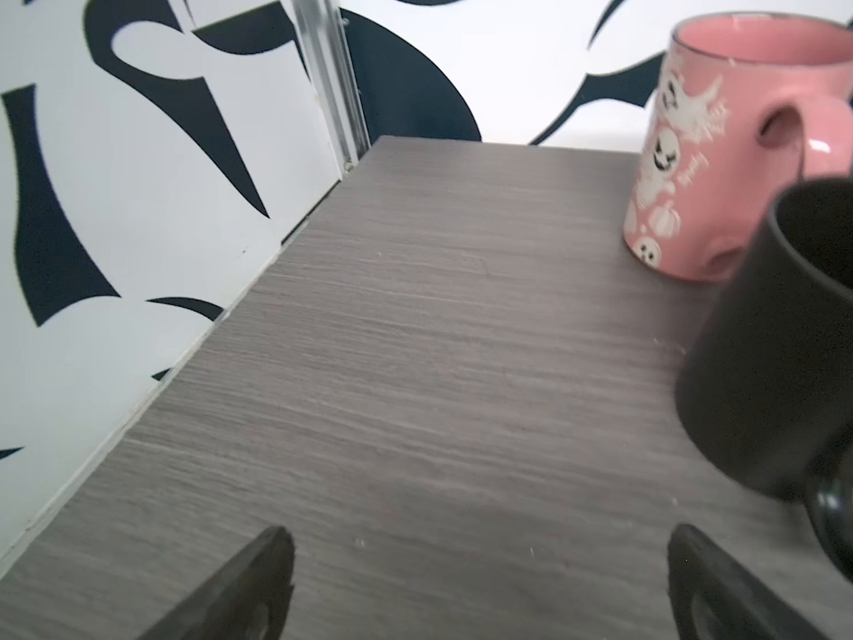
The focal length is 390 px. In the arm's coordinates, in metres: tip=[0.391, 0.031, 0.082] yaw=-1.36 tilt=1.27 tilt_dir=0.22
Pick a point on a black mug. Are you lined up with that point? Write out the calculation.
Black mug: pixel (852, 352)
Spot straight below the gripper: (478, 617)
Offset right in the image ≈ 0.112 m
Offset up in the image ≈ 0.044 m
Image right, in the arm's axes = (cos(yaw), sin(yaw)) = (cos(-1.36), sin(-1.36)) = (0.209, -0.978)
Image up, in the arm's axes = (-sin(yaw), cos(yaw)) = (0.978, 0.209)
Move = offset right * image right + offset up * image up = 0.112 * (0.209, -0.978) + 0.044 * (0.978, 0.209) = (0.066, -0.100) m
Goal = tip + move = (0.391, 0.031) + (0.066, -0.100) = (0.457, -0.069) m
Length of the move = sqrt(0.066^2 + (-0.100)^2) = 0.120 m
Lined up (within 0.02 m)? 0.120 >= 0.02, so no
